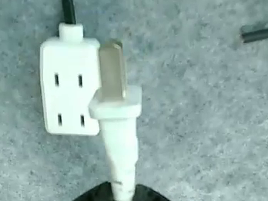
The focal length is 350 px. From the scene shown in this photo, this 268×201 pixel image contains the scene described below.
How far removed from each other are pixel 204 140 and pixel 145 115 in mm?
39

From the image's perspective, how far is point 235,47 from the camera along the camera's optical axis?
183mm

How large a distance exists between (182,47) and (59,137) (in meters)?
0.090

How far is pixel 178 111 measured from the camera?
19.9 centimetres

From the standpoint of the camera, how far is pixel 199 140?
0.206 meters

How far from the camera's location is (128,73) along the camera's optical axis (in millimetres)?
192

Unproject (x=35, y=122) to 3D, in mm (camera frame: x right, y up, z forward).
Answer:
(-58, -13, 207)

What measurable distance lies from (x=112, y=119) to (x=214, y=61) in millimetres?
97

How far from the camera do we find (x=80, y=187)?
22.4 cm

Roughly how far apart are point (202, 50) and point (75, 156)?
9.9 centimetres

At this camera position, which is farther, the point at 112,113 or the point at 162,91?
the point at 162,91

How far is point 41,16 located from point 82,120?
57mm

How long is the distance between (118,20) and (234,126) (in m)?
0.089

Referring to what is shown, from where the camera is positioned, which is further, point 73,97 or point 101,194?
point 73,97

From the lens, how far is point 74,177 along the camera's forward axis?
0.726 ft

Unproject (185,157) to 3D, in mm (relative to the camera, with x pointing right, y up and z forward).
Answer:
(32, -35, 211)

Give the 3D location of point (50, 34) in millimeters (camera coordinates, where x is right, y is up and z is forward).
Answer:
(-43, 34, 186)

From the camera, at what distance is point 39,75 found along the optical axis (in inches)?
7.70

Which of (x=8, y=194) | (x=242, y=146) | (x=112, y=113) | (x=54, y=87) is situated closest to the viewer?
(x=112, y=113)

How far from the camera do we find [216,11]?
0.176 meters

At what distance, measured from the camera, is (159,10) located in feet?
0.584

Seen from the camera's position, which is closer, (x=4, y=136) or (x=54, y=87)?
(x=54, y=87)

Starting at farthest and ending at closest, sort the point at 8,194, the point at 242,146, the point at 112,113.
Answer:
the point at 8,194, the point at 242,146, the point at 112,113
